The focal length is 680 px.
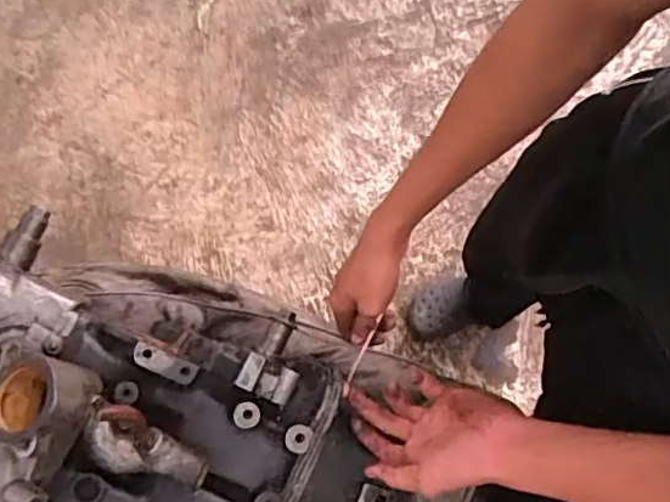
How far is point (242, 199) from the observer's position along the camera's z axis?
138.2 centimetres

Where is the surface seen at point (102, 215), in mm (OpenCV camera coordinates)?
(-477, -72, 1393)

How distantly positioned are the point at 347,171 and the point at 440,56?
1.057 feet

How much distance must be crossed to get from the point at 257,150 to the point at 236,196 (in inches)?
4.24

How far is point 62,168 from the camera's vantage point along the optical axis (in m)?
1.415

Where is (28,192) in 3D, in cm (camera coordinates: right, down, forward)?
(-63.6, -12.1, 140.9)

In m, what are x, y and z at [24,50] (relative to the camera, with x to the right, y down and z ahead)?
(-0.660, -0.427, 1.443)

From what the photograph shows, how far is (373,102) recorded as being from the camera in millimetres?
1410

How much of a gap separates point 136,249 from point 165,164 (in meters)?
0.188

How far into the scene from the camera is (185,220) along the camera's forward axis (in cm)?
137.7

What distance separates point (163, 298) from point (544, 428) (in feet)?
1.619

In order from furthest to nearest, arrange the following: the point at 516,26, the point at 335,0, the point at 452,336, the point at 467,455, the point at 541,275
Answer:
the point at 335,0
the point at 452,336
the point at 541,275
the point at 467,455
the point at 516,26

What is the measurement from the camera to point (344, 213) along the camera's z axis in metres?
1.381

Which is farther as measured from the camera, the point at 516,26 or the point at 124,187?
the point at 124,187

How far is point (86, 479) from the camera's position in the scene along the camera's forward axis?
569mm

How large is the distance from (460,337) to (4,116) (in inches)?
41.69

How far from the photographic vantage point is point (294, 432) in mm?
576

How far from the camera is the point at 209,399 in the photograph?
59.1 cm

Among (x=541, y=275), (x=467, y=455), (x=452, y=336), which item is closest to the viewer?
(x=467, y=455)

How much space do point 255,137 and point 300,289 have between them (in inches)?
13.15

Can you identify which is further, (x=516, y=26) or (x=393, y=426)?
(x=393, y=426)

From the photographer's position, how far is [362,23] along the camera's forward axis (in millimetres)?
1454

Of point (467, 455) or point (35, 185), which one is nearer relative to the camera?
point (467, 455)
